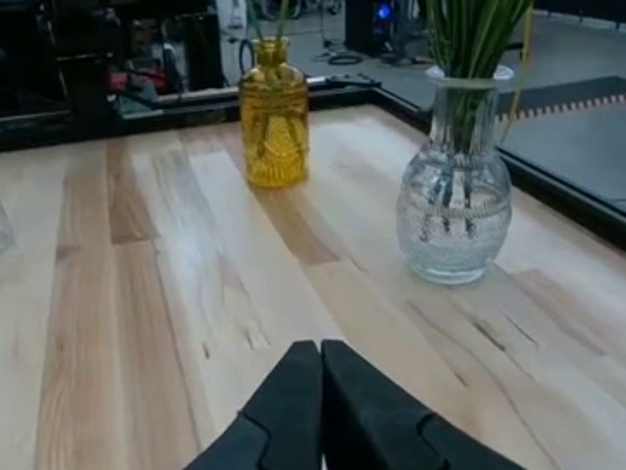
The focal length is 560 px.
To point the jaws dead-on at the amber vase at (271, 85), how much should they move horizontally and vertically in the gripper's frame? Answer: 0.8 cm to the left / 3.5 cm up
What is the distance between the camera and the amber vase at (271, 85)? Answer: 50.7 cm
